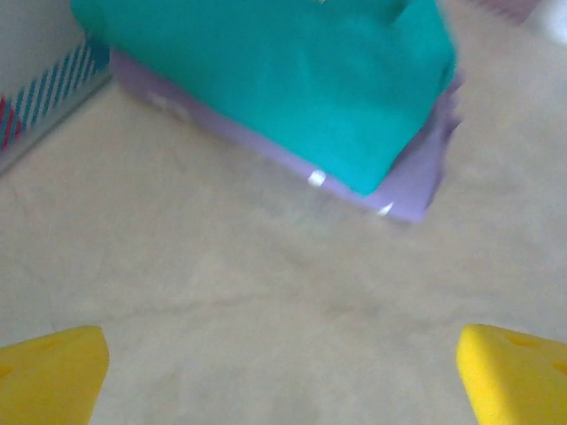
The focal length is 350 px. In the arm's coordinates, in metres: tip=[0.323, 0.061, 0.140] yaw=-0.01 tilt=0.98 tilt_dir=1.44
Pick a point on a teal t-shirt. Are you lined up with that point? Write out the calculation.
Teal t-shirt: pixel (293, 81)
Going straight down, the gripper lands at: (241, 377)
Offset right in the picture ≈ 0.015 m
Offset up in the picture ≈ 0.148 m
Picture right, in the arm's axes = (cos(yaw), sin(yaw)) = (cos(-0.01), sin(-0.01)) = (1.000, -0.010)
Picture up, in the arm's axes = (-sin(yaw), cos(yaw)) = (0.010, 1.000)
Move = offset right * picture right + offset up * picture up = 0.015 * (1.000, -0.010) + 0.148 * (0.010, 1.000) = (0.016, 0.148) m
Goal = tip + move = (0.323, 0.061) + (0.016, 0.148) = (0.339, 0.209) m
Length of the move = sqrt(0.016^2 + 0.148^2) = 0.149 m
Lined up (within 0.02 m)? 0.149 >= 0.02, so no
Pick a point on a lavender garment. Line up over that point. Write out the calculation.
Lavender garment: pixel (416, 190)
Going straight down, the gripper lands at: (241, 377)
Offset right in the picture ≈ 0.106 m
Offset up in the picture ≈ 0.110 m
Picture right, in the arm's axes = (cos(yaw), sin(yaw)) = (cos(-0.01), sin(-0.01)) = (1.000, -0.010)
Picture up, in the arm's axes = (-sin(yaw), cos(yaw)) = (0.010, 1.000)
Move = offset right * picture right + offset up * picture up = 0.106 * (1.000, -0.010) + 0.110 * (0.010, 1.000) = (0.107, 0.109) m
Goal = tip + move = (0.323, 0.061) + (0.107, 0.109) = (0.430, 0.170) m
Length of the move = sqrt(0.107^2 + 0.109^2) = 0.153 m
Already lined up (within 0.02 m)? 0.153 >= 0.02, so no
